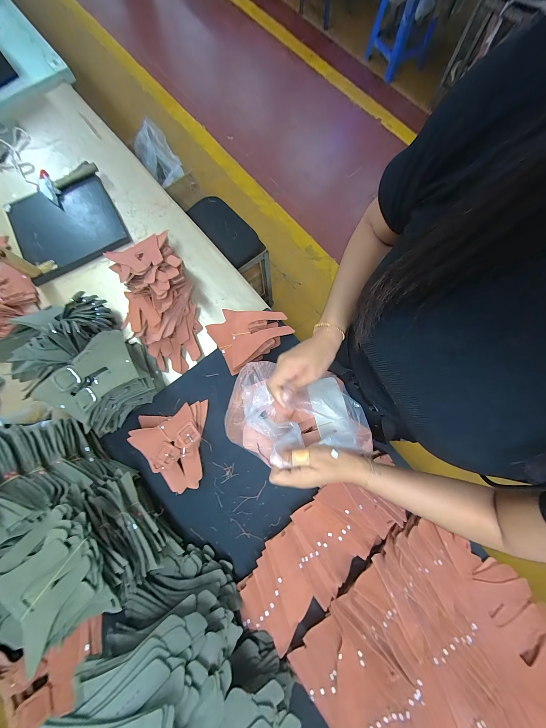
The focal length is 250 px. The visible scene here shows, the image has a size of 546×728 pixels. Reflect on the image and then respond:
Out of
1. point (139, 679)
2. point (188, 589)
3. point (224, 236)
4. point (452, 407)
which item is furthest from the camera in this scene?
point (224, 236)

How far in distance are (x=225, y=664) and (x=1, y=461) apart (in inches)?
19.76

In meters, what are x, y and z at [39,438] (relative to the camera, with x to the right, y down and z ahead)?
(-0.455, 0.146, 0.498)

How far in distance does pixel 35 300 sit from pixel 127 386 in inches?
18.61

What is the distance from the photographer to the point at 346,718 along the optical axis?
1.457ft

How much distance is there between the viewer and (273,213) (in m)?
1.65

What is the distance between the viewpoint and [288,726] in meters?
0.40

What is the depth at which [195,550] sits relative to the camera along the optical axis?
0.53 metres

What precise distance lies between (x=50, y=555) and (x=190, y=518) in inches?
10.43

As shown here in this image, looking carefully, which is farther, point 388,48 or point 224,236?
point 388,48

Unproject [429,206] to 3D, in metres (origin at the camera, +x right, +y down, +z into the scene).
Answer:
(0.130, -0.130, 0.207)

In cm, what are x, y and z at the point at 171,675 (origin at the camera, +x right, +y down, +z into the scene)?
(-13.8, 42.6, 33.9)

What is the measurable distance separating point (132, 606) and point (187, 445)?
28.5 centimetres

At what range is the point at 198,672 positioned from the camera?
0.35m

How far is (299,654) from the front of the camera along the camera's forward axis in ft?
1.59

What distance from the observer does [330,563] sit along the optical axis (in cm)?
52.6

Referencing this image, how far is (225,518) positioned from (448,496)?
468 millimetres

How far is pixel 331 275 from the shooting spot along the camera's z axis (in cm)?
155.5

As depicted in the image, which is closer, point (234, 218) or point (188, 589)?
point (188, 589)

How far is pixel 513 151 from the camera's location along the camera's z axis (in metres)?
0.15

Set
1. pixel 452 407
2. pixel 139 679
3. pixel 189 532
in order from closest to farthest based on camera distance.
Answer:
pixel 452 407 → pixel 139 679 → pixel 189 532

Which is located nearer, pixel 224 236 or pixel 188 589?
pixel 188 589

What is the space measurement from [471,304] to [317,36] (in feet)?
8.93
